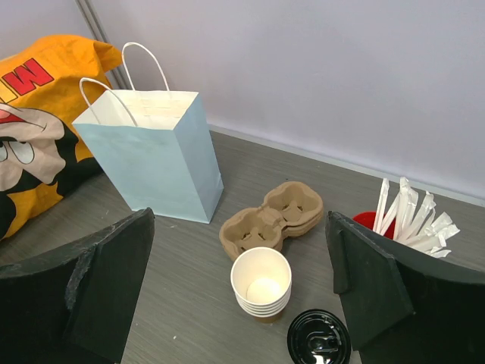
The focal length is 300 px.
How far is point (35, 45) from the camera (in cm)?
67.0
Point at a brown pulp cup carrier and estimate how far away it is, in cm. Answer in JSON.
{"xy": [290, 210], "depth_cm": 64.4}
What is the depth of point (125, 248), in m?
0.11
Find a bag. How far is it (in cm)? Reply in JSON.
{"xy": [148, 139], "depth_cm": 51.7}
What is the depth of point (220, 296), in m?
0.56
